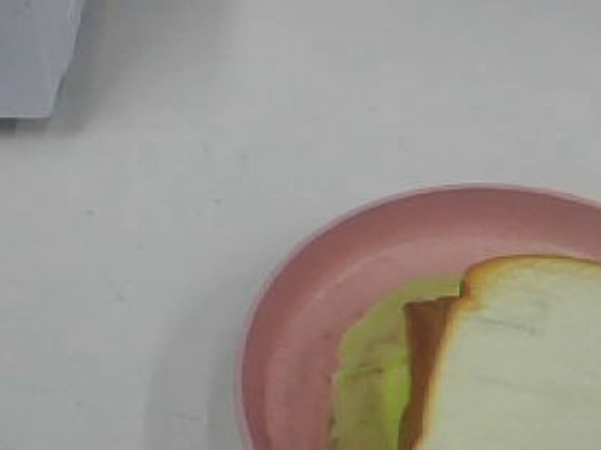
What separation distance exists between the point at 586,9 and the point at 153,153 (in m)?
0.260

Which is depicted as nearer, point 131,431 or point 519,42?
point 131,431

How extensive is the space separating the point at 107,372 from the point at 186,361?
0.032 m

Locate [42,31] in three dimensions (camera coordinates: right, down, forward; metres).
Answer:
(-0.115, -0.086, 0.488)

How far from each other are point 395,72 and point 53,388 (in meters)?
0.252

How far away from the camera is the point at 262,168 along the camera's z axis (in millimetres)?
518

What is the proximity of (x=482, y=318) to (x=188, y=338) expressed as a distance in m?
0.125

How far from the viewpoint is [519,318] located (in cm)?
38.9

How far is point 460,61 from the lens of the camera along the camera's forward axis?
1.900 ft

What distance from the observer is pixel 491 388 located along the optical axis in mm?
368

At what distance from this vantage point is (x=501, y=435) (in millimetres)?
355

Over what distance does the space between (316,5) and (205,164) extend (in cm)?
14.1

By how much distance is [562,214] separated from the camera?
465 millimetres

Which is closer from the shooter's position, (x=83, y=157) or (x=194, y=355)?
(x=194, y=355)

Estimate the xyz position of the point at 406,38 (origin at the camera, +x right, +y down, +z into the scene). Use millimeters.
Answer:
(56, -100, 593)

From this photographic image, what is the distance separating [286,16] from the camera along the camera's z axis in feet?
1.980

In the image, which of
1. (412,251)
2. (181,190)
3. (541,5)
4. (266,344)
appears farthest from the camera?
(541,5)

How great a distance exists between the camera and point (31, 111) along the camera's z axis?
51.2 cm

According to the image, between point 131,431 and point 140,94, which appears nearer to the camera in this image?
point 131,431

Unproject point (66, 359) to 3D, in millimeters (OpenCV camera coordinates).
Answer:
(-95, 55, 437)

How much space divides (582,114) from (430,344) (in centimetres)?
21.6

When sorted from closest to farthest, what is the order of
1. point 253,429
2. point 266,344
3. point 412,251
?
1. point 253,429
2. point 266,344
3. point 412,251

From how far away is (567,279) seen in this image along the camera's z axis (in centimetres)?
40.3
